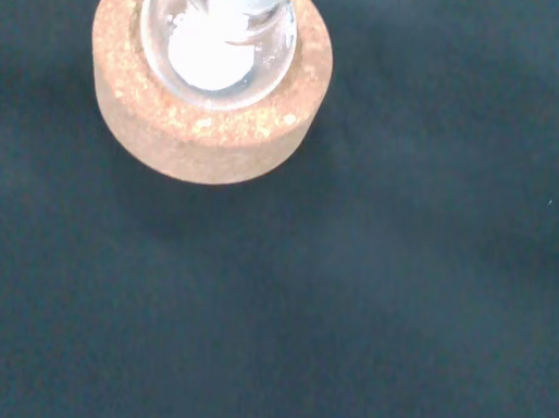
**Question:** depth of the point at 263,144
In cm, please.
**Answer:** 21.4 centimetres.

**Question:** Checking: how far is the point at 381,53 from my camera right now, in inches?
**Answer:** 10.7 inches.

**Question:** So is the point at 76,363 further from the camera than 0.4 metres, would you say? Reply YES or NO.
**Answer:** NO.

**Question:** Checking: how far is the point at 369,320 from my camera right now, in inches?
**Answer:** 8.9 inches.

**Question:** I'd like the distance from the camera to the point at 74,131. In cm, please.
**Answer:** 23.0 centimetres.

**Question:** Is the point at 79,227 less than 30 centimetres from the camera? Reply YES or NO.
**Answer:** YES.

